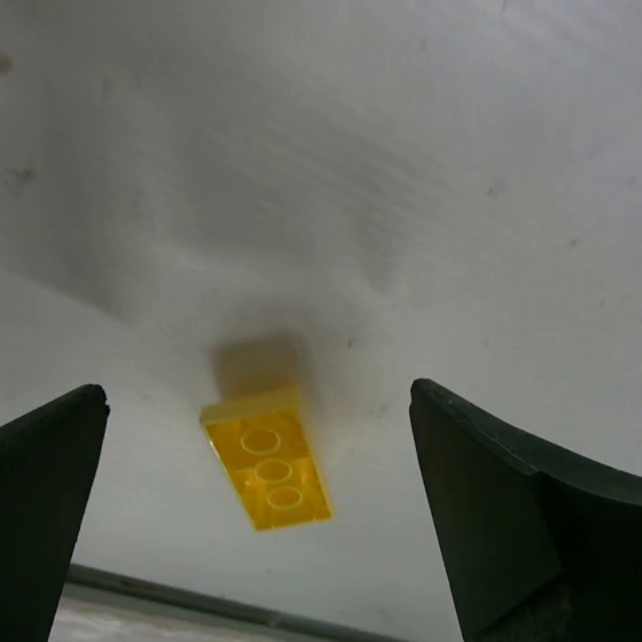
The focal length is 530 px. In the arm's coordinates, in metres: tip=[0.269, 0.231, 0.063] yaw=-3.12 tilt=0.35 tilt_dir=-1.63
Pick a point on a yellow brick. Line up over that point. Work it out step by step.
Yellow brick: at (269, 458)
Going straight down, the gripper lands at: (256, 331)
Offset right in the image: about 0.003 m
Offset up in the image: about -0.041 m
Image right, in the arm's axes = (cos(yaw), sin(yaw)) = (cos(-3.12), sin(-3.12)) = (-1.000, -0.022)
Image up, in the arm's axes = (-sin(yaw), cos(yaw)) = (0.022, -1.000)
Move = offset right * image right + offset up * image up = 0.003 * (-1.000, -0.022) + (-0.041) * (0.022, -1.000) = (-0.004, 0.041) m
Goal = tip + move = (0.269, 0.231) + (-0.004, 0.041) = (0.265, 0.272) m
Length of the move = sqrt((-0.004)^2 + 0.041^2) = 0.041 m
Lined up to begin with (within 0.02 m)? 0.041 >= 0.02, so no
